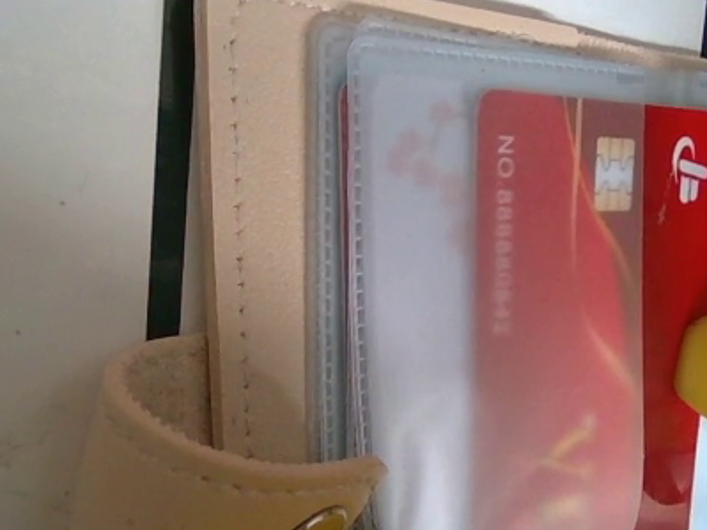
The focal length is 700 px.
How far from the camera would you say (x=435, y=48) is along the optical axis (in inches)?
3.56

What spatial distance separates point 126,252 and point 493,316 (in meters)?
0.048

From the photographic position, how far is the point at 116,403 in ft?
0.218

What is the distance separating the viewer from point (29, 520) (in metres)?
0.074

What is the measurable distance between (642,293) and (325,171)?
5.9 cm

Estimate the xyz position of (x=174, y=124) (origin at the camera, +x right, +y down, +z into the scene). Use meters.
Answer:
(-0.020, -0.015, 0.081)

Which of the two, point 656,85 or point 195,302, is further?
point 656,85

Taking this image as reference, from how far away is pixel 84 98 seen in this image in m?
0.076

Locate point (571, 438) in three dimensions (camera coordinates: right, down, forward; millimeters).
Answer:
(34, 27, 104)

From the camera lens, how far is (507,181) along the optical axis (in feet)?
0.312

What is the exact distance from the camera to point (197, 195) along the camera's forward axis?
0.082 m

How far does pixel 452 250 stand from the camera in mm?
92

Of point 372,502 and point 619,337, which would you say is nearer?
point 372,502

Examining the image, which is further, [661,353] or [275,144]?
[661,353]

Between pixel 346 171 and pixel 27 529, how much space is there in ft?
0.175

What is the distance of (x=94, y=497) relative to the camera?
6.7cm

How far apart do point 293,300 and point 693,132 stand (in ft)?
0.243

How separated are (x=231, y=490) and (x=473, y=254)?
0.045 metres

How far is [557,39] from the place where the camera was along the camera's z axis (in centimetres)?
11.1

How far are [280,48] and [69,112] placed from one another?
0.079 feet

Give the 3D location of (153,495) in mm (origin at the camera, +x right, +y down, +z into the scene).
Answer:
(-19, 22, 65)
